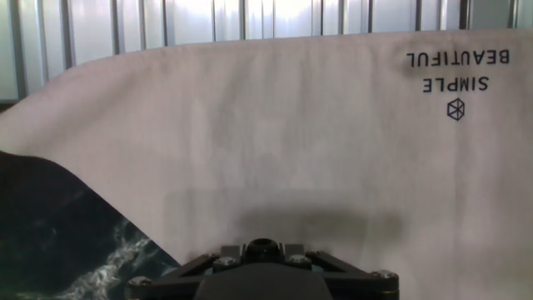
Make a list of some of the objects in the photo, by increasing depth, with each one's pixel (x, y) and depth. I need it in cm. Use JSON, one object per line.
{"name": "black marble-patterned mat", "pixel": [59, 239], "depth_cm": 31.3}
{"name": "beige fabric cloth", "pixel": [410, 155], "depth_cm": 31.4}

